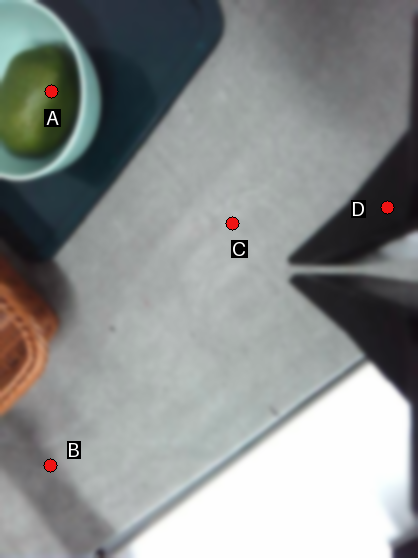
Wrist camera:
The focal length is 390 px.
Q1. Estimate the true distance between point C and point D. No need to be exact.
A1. Approximately 9 inches.

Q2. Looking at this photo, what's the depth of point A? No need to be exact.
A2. Point A sits about 11 inches away.

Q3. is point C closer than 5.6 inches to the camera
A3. No

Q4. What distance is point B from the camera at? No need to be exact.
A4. 16 inches from the camera.

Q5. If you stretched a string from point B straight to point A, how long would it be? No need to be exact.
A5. Approximately 14 inches.

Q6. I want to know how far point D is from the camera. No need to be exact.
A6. I'd estimate 3 inches.

